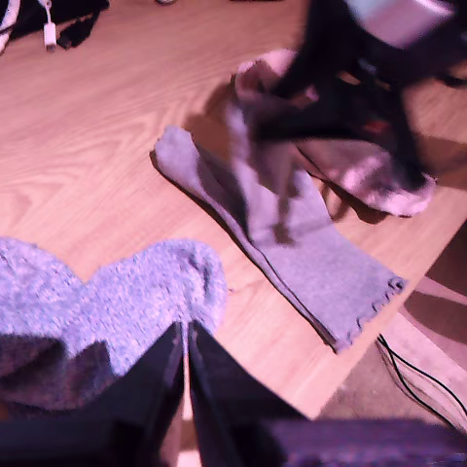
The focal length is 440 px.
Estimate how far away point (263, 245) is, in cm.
36.8
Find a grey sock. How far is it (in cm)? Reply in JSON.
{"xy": [34, 338], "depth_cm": 27.7}
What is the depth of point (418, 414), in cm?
115.4
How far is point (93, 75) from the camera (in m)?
0.448
